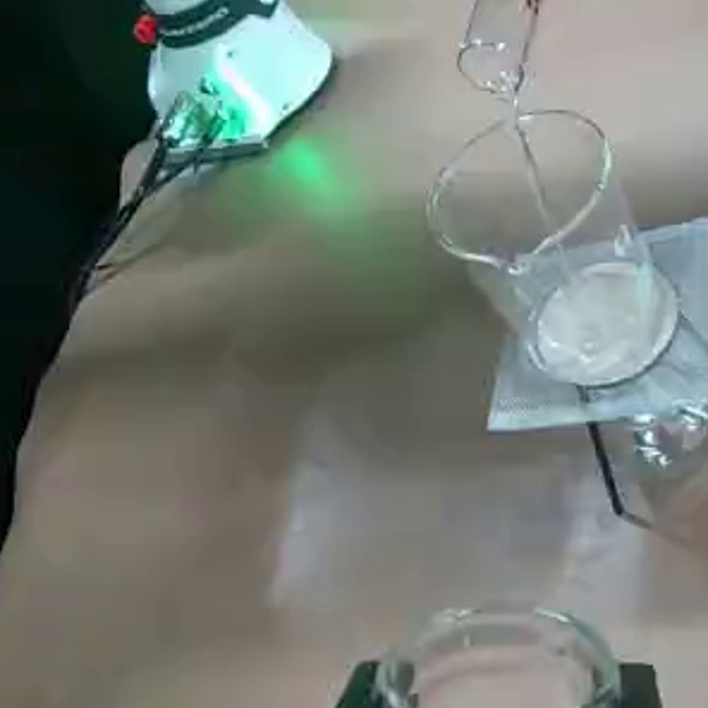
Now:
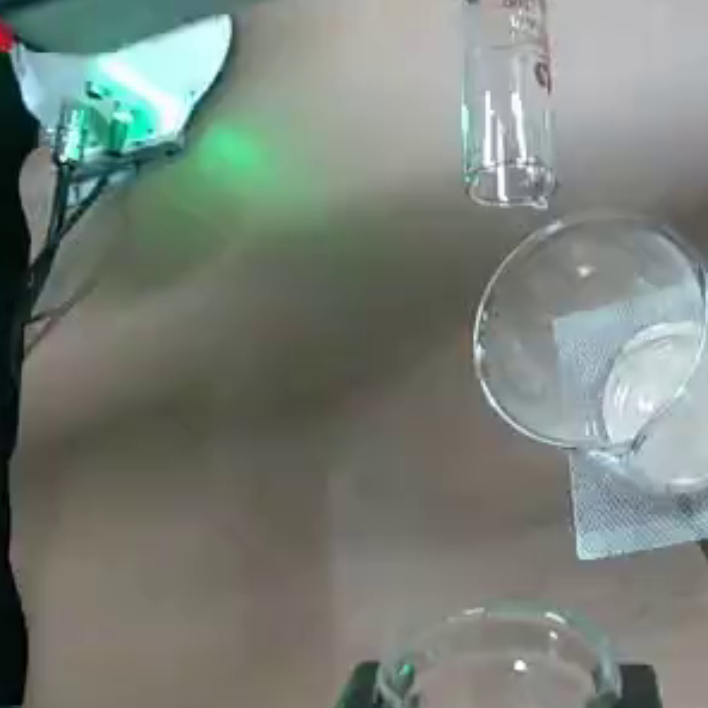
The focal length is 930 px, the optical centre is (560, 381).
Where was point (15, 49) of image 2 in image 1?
[155, 47]
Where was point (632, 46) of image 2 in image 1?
[646, 112]
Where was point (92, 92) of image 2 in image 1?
[204, 87]
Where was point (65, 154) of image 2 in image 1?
[168, 132]
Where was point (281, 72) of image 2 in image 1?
[360, 105]
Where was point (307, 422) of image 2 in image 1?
[305, 369]
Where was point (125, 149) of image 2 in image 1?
[218, 141]
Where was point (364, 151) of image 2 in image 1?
[411, 168]
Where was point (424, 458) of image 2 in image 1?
[395, 407]
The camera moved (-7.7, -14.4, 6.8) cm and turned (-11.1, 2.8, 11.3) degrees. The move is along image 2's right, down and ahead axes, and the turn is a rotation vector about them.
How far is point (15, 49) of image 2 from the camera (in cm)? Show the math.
In image 1: (155, 47)
Lens distortion: small
With the camera's turn undone = (155, 47) rotated by (11.1, -2.8, -11.3) degrees = (-23, -80)
Disparity in y = -80 − 49 = -129 px
Pixels from centre = -80 − 381 = -461 px
Depth = (focal length × move down − pixels from centre × move ahead) ÷ disparity = (930 × (-14.4) − (-461) × 6.8) ÷ (-129) = (-13392 − (-3134.8)) ÷ (-129) = -10257.2 ÷ (-129) = 79.5 cm
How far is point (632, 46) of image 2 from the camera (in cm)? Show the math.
In image 1: (646, 112)
Lens distortion: small
With the camera's turn undone = (646, 112) rotated by (11.1, -2.8, -11.3) degrees = (528, -104)
Disparity in y = -104 − 46 = -150 px
Pixels from centre = -104 − 381 = -485 px
Depth = (focal length × move down − pixels from centre × move ahead) ÷ disparity = (930 × (-14.4) − (-485) × 6.8) ÷ (-150) = (-13392 − (-3298)) ÷ (-150) = -10094 ÷ (-150) = 67.3 cm
